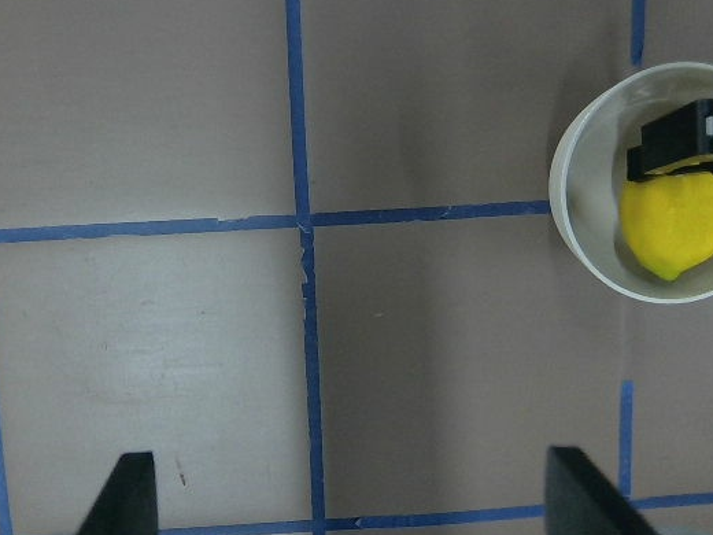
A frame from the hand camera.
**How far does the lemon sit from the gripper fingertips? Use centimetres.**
About 35.1 cm

